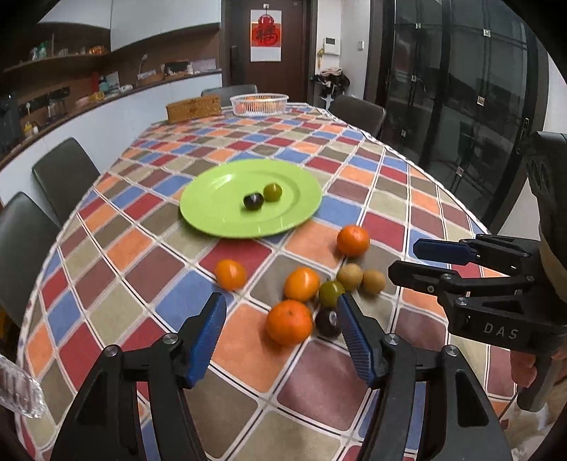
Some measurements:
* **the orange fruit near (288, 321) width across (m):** 0.04
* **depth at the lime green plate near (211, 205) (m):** 0.32
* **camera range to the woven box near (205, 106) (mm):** 803
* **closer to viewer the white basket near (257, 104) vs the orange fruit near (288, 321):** orange fruit
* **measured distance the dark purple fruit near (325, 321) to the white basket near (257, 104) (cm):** 88
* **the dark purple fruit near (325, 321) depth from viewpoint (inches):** 7
